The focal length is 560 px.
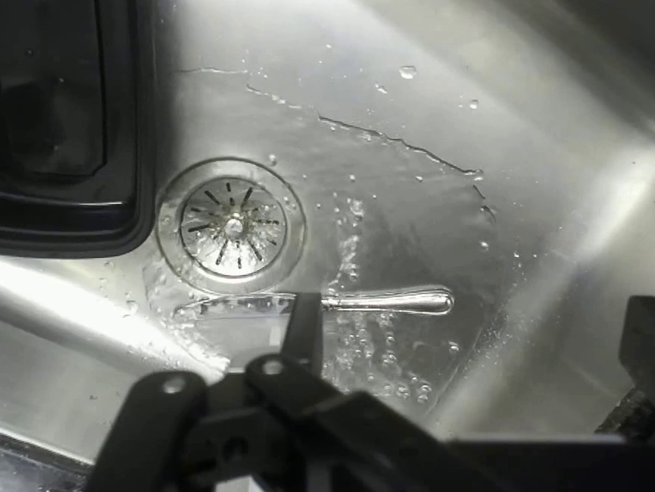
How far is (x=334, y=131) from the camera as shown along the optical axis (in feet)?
1.350

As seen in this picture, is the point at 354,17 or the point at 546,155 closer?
the point at 354,17

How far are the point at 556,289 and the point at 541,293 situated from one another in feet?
0.040

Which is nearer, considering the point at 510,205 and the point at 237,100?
the point at 237,100

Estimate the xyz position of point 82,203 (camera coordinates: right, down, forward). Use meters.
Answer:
(-0.174, -0.030, 0.414)

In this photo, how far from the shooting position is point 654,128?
1.317 feet

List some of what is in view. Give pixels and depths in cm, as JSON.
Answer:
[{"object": "slotted round strainer", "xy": [232, 228], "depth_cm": 44.0}, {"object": "wet metal table knife", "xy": [389, 302], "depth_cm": 46.4}, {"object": "glossy black plastic container", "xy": [145, 138], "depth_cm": 36.7}]

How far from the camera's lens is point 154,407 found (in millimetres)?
103

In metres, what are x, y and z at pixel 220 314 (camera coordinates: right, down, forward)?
(-0.086, 0.056, 0.462)

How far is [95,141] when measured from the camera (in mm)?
405

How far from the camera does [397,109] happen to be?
1.328 feet

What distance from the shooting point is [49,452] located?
34.2 cm

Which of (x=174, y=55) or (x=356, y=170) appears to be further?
(x=356, y=170)

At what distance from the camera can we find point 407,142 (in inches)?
16.30

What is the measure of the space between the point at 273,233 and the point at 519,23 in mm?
237

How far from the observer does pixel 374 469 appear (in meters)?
0.082

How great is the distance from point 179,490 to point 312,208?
13.74 inches

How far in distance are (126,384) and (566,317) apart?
13.96 inches
